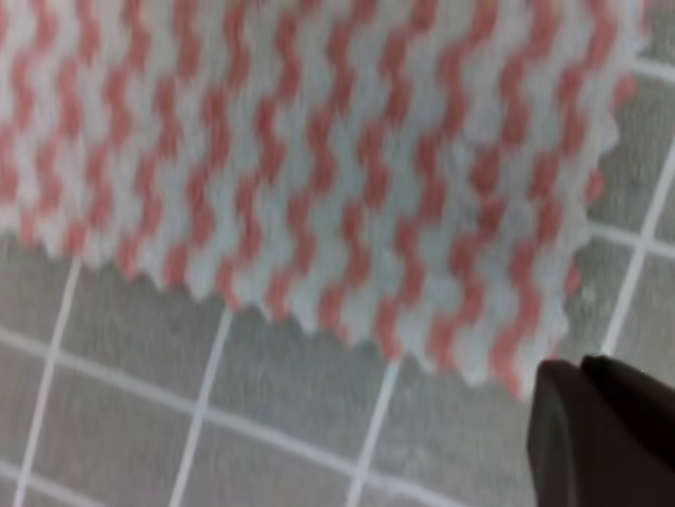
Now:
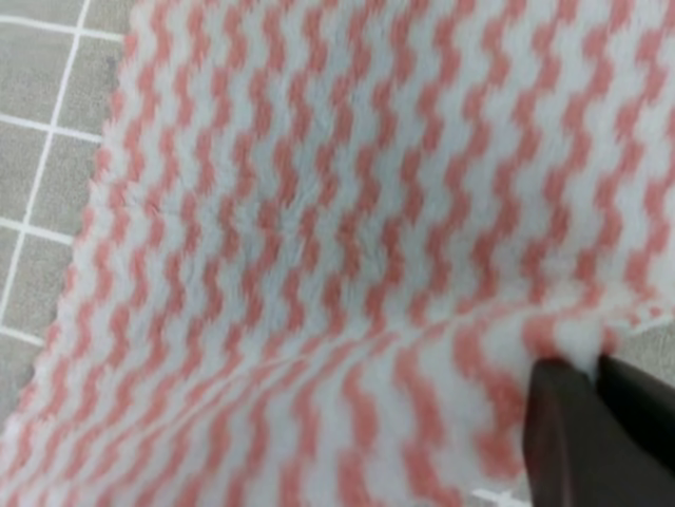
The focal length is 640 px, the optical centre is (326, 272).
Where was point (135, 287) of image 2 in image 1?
out of view
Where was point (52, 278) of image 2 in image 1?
out of view
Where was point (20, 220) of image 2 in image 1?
out of view
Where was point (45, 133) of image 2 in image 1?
out of view
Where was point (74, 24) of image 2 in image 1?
out of view
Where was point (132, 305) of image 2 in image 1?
out of view
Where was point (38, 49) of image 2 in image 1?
out of view
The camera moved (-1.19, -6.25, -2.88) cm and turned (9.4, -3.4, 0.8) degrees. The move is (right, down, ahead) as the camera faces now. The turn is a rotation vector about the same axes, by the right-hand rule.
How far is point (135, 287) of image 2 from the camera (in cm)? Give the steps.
In image 1: out of view, so can't triangulate
Depth by eye ≈ 19.4 cm
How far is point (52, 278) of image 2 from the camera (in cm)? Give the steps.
In image 1: out of view, so can't triangulate
Depth by eye ≈ 24.1 cm
